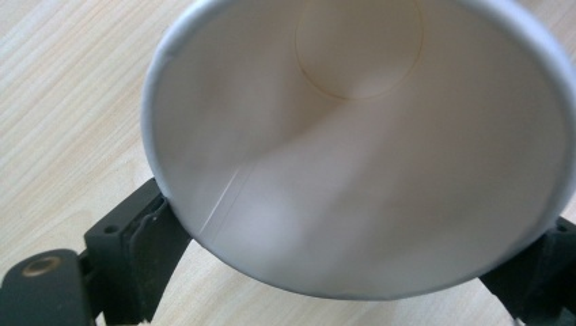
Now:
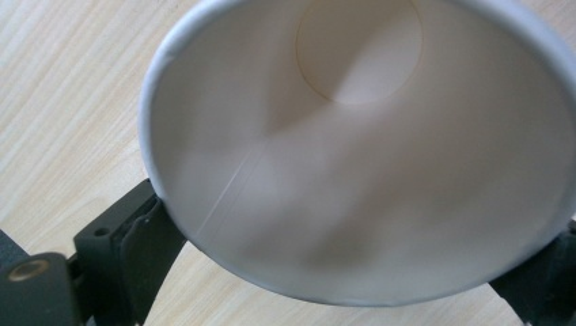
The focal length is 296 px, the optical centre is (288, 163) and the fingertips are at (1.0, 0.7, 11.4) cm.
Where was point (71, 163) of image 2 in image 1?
[59, 175]
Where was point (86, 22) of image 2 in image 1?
[95, 48]
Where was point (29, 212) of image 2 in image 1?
[3, 229]
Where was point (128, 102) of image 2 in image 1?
[125, 116]
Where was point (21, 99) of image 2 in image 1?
[17, 116]
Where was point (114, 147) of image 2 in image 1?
[107, 158]
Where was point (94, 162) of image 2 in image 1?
[84, 173]
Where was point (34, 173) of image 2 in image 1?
[17, 186]
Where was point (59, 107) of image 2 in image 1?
[55, 122]
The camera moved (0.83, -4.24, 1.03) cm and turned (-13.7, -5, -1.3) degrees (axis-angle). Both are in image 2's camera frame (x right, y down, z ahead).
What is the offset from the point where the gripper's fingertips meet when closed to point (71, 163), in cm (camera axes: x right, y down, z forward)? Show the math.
In image 1: (59, 175)
Lens distortion: small
With the camera's turn undone = (59, 175) rotated by (13.7, 5, 1.3) degrees = (94, 100)
Parallax in y = 100 − 163 = -63 px
Pixels from centre = 100 − 163 = -63 px
Depth = (focal length × move down − pixels from centre × move ahead) / parallax = (296 × (-4.24) − (-63) × 1.03) / (-63) = (-1255.04 − (-64.89)) / (-63) = -1190.15 / (-63) = 18.9 cm
Right of the camera ≈ -14.0 cm
Down from the camera ≈ 0.0 cm
Offset = (right, down, depth) − fingertips = (-14.0, 0.0, 18.9) − (1.0, 0.7, 11.4) = (-15.0, -0.7, 7.5) cm
Would closing now pinch that exact spot? no
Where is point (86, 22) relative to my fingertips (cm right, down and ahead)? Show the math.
In image 1: (95, 48)
Lens distortion: small
With the camera's turn undone = (95, 48) rotated by (13.7, 5, 1.3) degrees = (111, -39)
Parallax in y = -39 − 22 = -61 px
Pixels from centre = -39 − 163 = -202 px
Depth = (focal length × move down − pixels from centre × move ahead) / parallax = (296 × (-4.24) − (-202) × 1.03) / (-61) = (-1255.04 − (-208.06)) / (-61) = -1046.98 / (-61) = 17.2 cm
Right of the camera ≈ -11.9 cm
Down from the camera ≈ -8.3 cm
Offset = (right, down, depth) − fingertips = (-11.9, -8.3, 17.2) − (1.0, 0.7, 11.4) = (-12.9, -9.0, 5.8) cm
Would closing now pinch that exact spot? no
